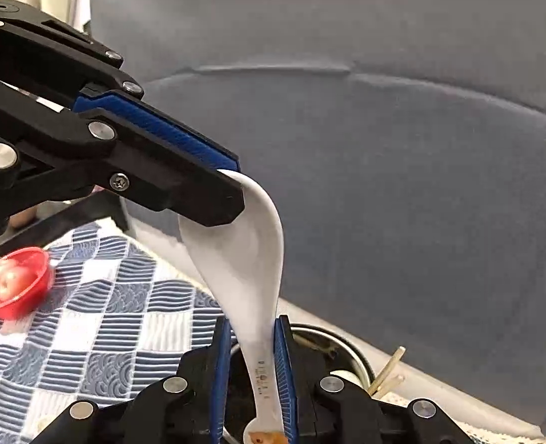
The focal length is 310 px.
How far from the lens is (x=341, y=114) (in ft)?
0.86

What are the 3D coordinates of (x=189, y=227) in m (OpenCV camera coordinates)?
(-0.033, 0.002, 0.118)

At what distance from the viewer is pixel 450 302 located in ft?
0.86

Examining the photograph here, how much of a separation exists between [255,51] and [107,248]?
0.47 m

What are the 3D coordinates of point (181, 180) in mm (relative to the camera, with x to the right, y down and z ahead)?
(-26, -12, 85)

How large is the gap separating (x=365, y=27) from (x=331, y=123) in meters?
0.10

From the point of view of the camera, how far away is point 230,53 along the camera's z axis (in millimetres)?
312

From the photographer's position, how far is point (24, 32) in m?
0.07

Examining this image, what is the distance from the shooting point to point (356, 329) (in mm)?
366

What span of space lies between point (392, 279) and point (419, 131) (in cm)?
15.4

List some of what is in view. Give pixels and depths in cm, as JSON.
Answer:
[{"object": "round steel utensil cup", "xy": [353, 358], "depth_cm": 18.5}]

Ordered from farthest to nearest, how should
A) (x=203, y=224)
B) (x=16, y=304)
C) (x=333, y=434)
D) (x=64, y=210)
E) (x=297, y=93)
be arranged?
(x=64, y=210) > (x=16, y=304) > (x=297, y=93) > (x=203, y=224) > (x=333, y=434)

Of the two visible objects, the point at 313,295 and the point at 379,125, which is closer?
the point at 379,125

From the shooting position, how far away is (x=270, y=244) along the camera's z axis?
0.396ft

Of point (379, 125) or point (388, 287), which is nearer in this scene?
point (379, 125)

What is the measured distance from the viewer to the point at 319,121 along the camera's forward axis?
28.1 centimetres

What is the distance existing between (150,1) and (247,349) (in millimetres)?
489

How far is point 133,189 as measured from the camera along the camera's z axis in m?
0.08
